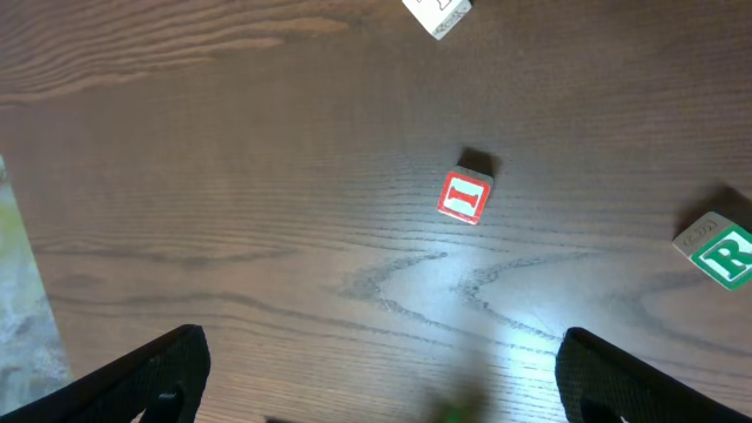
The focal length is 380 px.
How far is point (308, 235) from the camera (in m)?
0.348
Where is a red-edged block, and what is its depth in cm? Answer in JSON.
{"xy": [465, 192], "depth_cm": 25.6}
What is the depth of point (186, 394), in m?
0.088
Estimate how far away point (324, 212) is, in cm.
33.6
